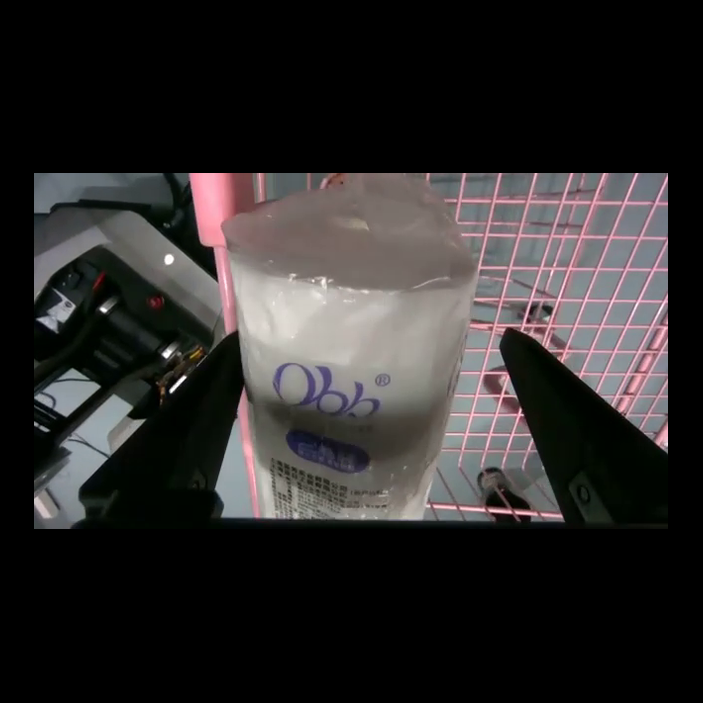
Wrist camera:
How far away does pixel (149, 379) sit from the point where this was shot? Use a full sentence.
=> The estimated depth of pixel (149, 379) from the camera is 33.4 inches.
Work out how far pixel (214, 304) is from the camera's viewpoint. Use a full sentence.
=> Judging by eye, pixel (214, 304) is 24.4 inches from the camera.
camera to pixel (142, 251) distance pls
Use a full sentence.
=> Pixel (142, 251) appears at a camera distance of 22.5 inches.
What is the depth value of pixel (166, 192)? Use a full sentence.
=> Judging by eye, pixel (166, 192) is 27.8 inches from the camera.
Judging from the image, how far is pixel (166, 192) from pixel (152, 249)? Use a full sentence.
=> A string stretched from pixel (166, 192) to pixel (152, 249) would measure 8.8 inches.
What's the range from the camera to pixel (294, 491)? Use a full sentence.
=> From the viewpoint of this photo, pixel (294, 491) is 4.3 inches away.
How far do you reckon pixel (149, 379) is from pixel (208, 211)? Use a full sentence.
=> The distance from pixel (149, 379) to pixel (208, 211) is 35.0 inches.
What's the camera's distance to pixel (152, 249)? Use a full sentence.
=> Pixel (152, 249) lies at roughly 22.4 inches from the camera.
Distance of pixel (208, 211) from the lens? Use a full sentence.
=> The depth of pixel (208, 211) is 4.3 inches.
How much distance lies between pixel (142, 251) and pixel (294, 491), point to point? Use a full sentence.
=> The vector from pixel (142, 251) to pixel (294, 491) has a length of 24.4 inches.
